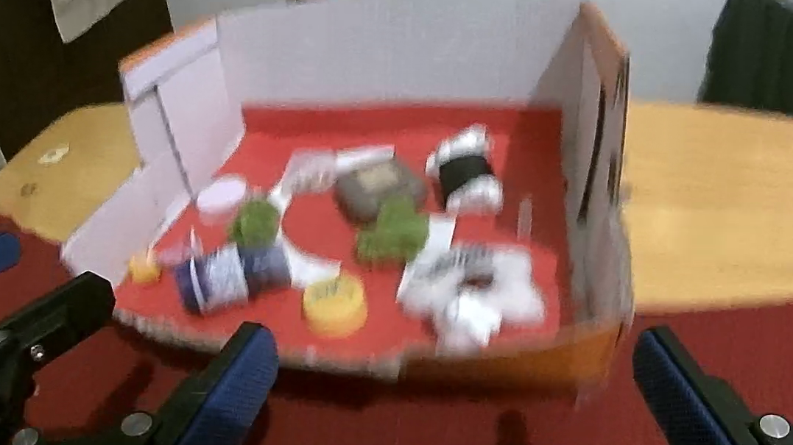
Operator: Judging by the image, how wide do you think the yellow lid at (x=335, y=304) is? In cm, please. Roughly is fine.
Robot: 3
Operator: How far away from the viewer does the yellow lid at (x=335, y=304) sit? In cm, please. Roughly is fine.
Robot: 18
